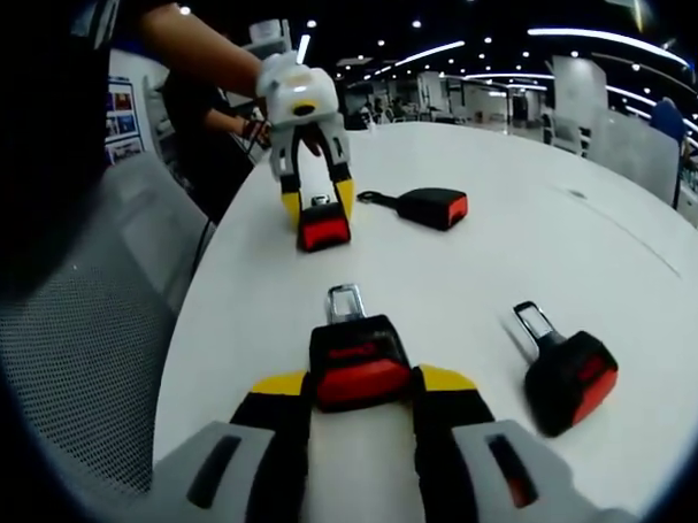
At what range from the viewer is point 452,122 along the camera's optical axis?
4.532 meters

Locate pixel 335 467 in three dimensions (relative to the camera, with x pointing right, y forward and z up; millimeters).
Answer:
(-7, 86, -100)

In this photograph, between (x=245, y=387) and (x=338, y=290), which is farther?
(x=338, y=290)

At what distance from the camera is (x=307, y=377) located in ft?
0.348

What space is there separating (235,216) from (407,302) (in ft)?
1.150

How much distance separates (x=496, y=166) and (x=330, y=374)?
0.532 m

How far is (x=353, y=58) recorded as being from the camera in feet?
15.089

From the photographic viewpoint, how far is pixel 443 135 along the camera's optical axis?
83.0 cm

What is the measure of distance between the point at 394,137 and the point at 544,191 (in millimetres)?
703

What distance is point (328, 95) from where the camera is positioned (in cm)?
20.3

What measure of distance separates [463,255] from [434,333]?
9.2cm

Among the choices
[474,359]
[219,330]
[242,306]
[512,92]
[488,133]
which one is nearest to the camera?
[474,359]

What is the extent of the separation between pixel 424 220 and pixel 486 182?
0.204 meters

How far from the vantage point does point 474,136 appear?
2.604 ft

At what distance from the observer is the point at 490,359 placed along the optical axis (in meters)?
0.119

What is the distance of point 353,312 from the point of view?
6.62 inches

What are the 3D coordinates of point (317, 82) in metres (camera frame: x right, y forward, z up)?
(-0.032, 0.191, 0.177)

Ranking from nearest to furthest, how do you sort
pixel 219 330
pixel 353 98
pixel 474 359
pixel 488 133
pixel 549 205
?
pixel 474 359 < pixel 219 330 < pixel 549 205 < pixel 488 133 < pixel 353 98

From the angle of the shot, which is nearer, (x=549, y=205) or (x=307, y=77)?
(x=307, y=77)

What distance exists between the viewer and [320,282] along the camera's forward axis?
0.206 m

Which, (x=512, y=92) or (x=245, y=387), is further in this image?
(x=512, y=92)

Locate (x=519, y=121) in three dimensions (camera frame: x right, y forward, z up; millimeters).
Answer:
(3863, 3825, 3230)

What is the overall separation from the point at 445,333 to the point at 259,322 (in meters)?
0.137
